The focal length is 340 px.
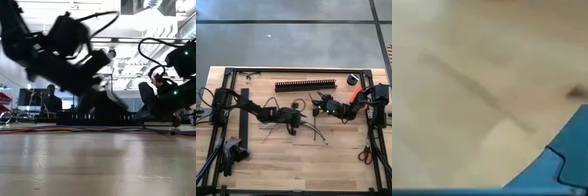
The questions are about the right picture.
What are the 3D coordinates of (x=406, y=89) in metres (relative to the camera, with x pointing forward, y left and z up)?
(0.227, 0.050, 0.006)

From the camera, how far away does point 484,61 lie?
203 mm

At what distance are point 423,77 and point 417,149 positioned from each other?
0.185ft

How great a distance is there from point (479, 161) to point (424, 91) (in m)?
0.074

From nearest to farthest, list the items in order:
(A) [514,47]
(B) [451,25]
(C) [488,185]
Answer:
1. (C) [488,185]
2. (A) [514,47]
3. (B) [451,25]

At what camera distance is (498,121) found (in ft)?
0.542

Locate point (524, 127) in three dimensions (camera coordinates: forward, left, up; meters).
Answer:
(0.154, -0.016, -0.013)

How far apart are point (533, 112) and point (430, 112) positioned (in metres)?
0.066

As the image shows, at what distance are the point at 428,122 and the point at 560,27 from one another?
0.088m

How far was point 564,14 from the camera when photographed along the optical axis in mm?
192

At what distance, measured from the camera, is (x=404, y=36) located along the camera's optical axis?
281 mm

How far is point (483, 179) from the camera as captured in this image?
0.491 ft

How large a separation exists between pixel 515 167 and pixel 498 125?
0.026 meters

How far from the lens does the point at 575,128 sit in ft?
0.269

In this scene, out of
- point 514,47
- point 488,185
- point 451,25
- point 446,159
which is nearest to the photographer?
point 488,185

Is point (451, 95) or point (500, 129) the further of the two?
point (451, 95)

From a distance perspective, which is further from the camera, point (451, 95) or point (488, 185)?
point (451, 95)

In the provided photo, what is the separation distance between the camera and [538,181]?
60mm

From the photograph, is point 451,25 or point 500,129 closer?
point 500,129

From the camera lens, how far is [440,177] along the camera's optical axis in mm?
163

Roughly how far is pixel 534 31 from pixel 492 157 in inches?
3.16

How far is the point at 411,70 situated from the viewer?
24.0cm

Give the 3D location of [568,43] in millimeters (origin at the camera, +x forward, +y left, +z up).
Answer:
(173, -41, 29)
